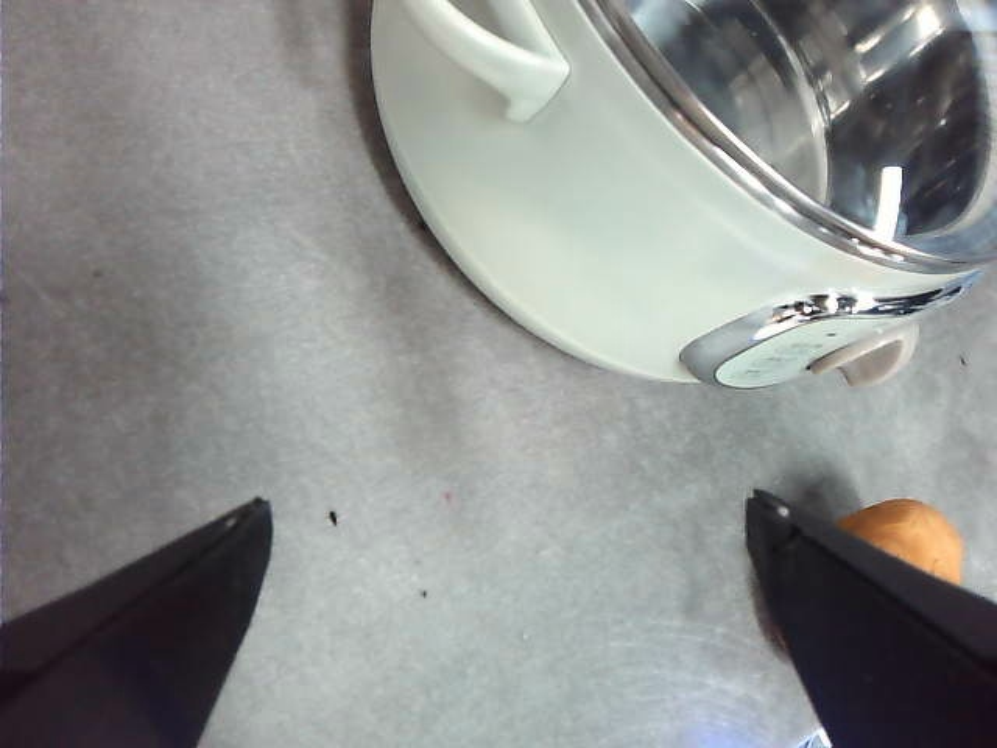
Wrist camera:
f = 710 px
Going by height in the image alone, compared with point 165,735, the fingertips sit higher.
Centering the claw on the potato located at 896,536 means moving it 17.0 centimeters right and 10.4 centimeters down.
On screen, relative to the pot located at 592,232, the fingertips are lower.
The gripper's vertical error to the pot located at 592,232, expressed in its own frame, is 3.7 centimeters up.
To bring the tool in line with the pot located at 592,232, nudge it right.
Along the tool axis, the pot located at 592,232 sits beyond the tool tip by 10.4 centimeters.
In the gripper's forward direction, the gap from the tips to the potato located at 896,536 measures 15.3 centimeters.
